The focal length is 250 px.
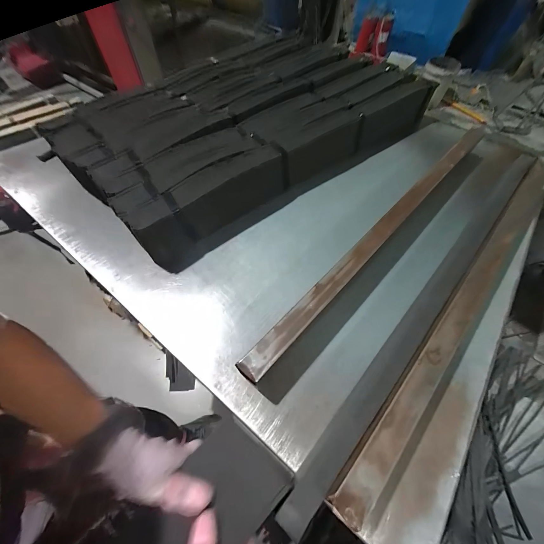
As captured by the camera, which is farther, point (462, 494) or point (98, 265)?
point (462, 494)

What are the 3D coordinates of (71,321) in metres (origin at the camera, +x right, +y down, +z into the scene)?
(-0.897, 0.223, 1.119)

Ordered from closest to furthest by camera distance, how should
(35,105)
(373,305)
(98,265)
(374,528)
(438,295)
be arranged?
1. (374,528)
2. (438,295)
3. (373,305)
4. (98,265)
5. (35,105)

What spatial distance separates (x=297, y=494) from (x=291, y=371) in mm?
176

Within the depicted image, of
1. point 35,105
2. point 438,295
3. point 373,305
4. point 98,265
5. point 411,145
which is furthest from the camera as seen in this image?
point 35,105

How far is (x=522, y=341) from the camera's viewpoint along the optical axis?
1.315m

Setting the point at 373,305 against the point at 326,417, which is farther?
the point at 373,305

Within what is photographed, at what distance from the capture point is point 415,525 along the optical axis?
0.336 meters

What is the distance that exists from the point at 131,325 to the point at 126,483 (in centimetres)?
107.3

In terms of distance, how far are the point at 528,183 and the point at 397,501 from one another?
0.751 m

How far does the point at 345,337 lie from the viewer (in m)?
0.480

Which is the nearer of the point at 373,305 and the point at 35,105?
the point at 373,305

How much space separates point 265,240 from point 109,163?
0.375 meters

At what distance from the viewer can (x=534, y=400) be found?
114.9 cm

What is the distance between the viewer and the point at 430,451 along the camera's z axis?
1.241 feet

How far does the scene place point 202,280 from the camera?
20.68 inches

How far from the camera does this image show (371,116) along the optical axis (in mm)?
759

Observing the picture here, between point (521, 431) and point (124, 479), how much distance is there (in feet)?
4.992

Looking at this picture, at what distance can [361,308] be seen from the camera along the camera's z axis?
511mm

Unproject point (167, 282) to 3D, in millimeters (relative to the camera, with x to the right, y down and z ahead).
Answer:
(-219, 22, 525)

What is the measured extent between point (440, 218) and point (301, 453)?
2.053ft

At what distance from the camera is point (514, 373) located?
121.9 centimetres

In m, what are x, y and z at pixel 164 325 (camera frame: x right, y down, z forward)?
(-0.210, 0.104, 0.487)
